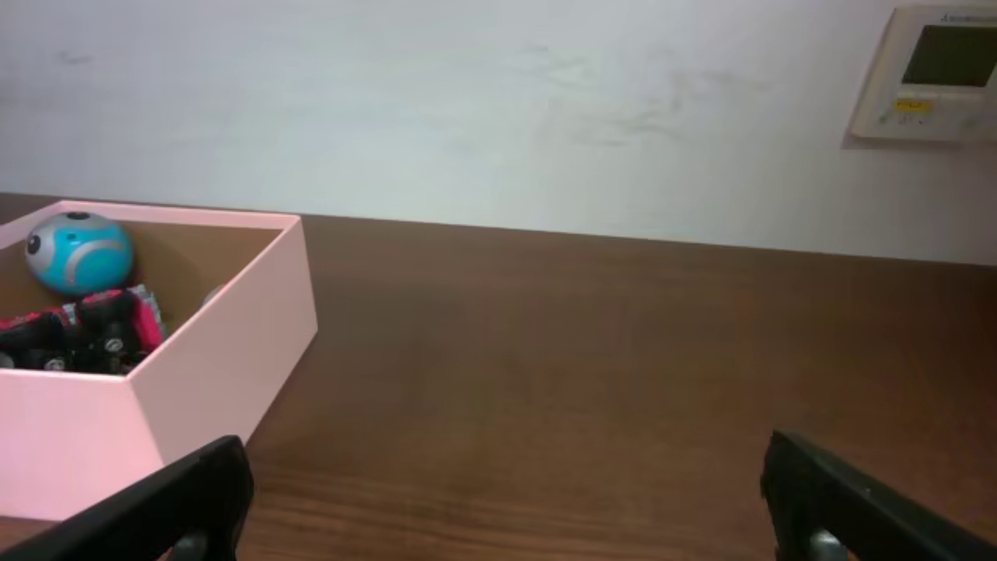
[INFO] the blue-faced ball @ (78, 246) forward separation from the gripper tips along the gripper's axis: 0.24 m
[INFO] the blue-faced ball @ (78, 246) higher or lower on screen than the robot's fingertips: higher
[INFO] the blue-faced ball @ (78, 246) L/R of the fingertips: left
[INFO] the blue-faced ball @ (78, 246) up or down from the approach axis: down
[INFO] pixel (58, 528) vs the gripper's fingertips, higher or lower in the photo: lower
